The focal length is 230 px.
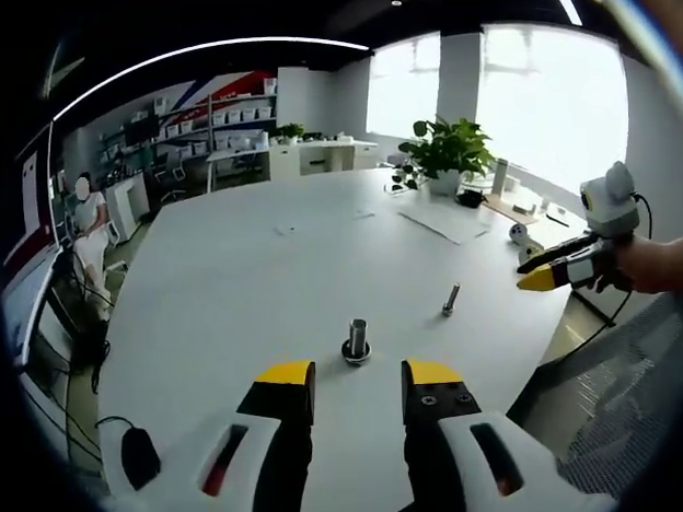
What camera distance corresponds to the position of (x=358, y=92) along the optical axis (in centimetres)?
418.4

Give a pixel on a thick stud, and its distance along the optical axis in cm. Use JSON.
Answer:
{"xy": [357, 337], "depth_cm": 24.9}

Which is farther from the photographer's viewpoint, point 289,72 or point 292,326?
point 289,72

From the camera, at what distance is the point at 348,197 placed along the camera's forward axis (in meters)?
0.833

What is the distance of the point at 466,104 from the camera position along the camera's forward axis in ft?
7.264

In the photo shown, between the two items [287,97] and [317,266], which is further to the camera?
[287,97]

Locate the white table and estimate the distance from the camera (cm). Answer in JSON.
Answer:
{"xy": [264, 269], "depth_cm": 44.9}

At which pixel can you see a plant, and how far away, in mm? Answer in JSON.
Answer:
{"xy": [449, 148], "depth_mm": 777}

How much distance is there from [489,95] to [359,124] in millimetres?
3003

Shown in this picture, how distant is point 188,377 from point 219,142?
570.5cm

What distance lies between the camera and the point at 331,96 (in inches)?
195.43

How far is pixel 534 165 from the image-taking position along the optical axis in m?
1.855

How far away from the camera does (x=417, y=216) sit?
2.287 ft

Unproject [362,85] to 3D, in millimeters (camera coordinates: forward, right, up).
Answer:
(4010, 403, 3677)

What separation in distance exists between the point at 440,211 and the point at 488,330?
0.531 meters

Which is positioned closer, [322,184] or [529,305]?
[529,305]

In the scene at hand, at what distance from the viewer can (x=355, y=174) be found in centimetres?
117.6

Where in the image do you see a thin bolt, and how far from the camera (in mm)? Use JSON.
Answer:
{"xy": [451, 299], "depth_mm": 323}

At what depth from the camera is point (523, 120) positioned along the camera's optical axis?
68.73 inches

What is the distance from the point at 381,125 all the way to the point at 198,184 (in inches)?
153.28

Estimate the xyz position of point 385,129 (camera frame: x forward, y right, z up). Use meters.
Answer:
(3.902, 0.816, 2.418)
